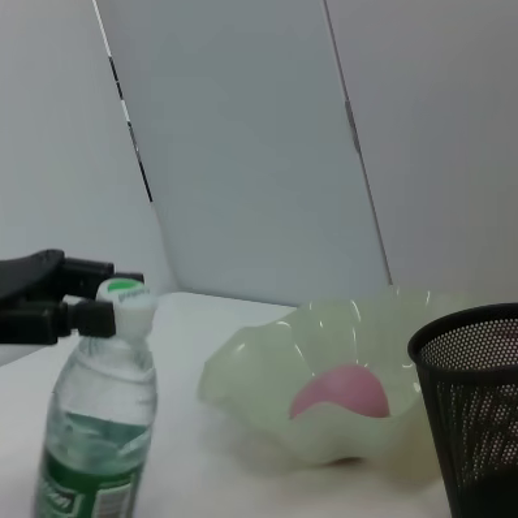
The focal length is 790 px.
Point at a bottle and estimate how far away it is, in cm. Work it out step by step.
Position in the image: (95, 434)
Edges: (52, 394), (156, 409)
Size in pixels = sqrt((156 - 52)**2 + (409 - 394)**2) = 105 px
True size ~ 6.0 cm
Depth = focal length * true size / size in pixels = 790 * 6.0 / 105 = 45.1 cm
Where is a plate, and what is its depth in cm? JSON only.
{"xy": [259, 381], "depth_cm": 60.7}
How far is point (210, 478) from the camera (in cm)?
54.1
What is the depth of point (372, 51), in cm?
66.2
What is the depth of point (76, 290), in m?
0.467
